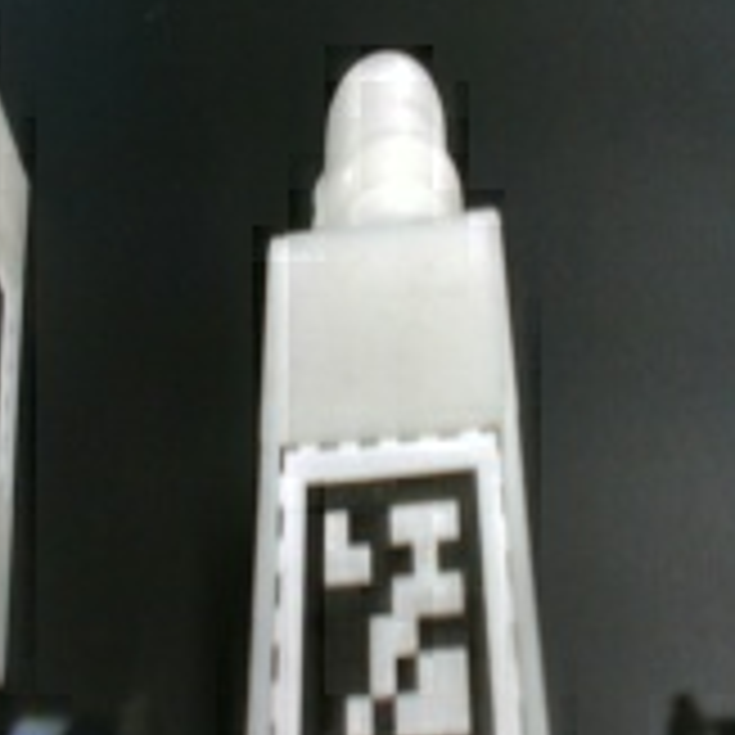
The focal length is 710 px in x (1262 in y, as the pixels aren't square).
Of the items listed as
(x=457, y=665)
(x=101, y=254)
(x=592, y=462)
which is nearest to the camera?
(x=457, y=665)

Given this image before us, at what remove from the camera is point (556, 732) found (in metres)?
0.10

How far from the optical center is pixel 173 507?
118 mm

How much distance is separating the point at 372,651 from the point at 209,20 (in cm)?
11.2

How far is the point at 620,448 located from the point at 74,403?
0.09m

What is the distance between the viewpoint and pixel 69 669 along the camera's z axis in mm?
109

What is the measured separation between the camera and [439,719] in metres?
0.07

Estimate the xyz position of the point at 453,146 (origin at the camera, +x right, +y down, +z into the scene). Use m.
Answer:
(0.017, -0.025, 0.142)

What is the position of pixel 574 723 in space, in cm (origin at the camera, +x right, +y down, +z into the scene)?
(2.9, 2.8, 10.0)

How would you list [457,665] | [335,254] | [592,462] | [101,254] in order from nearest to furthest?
[457,665] → [335,254] → [592,462] → [101,254]

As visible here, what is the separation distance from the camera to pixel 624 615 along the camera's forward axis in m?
0.10

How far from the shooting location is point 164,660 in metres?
0.11

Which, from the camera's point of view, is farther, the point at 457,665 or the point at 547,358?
the point at 547,358

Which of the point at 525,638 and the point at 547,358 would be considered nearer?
the point at 525,638

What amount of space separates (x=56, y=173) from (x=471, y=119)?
8.5cm

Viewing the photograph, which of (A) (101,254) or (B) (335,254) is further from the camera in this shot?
(A) (101,254)

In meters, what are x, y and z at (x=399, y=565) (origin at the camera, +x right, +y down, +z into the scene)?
(0.003, 0.012, 0.077)

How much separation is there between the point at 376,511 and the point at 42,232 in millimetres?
94

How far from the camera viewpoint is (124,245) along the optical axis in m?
0.14

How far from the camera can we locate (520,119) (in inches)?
5.62

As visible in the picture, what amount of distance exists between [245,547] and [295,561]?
3.8 cm

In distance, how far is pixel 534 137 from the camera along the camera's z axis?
141 millimetres

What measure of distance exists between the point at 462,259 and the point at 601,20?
7.8 centimetres
